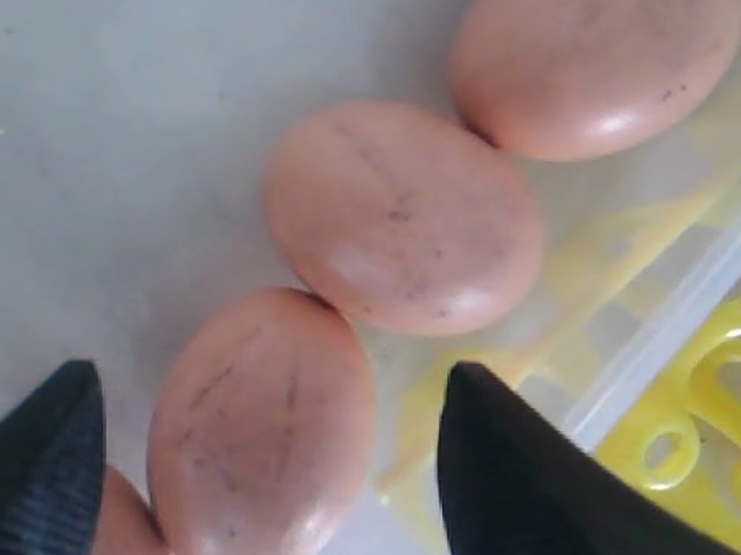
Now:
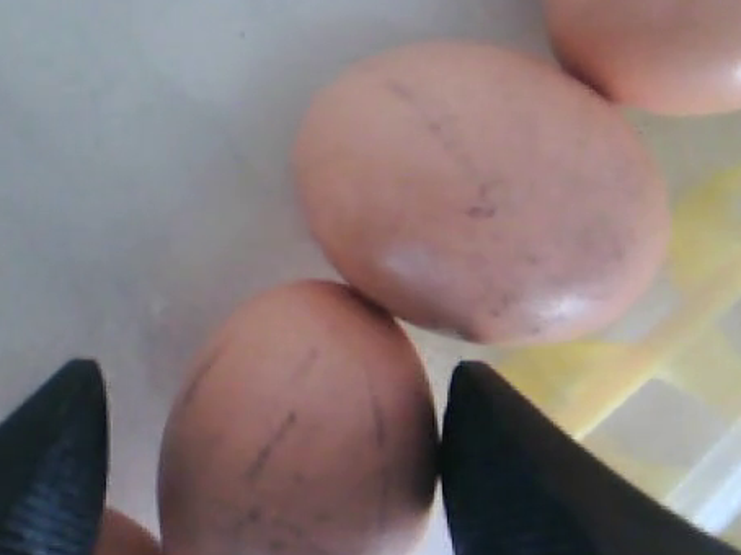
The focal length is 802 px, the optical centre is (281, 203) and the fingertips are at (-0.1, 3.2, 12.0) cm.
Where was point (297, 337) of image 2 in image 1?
[267, 332]
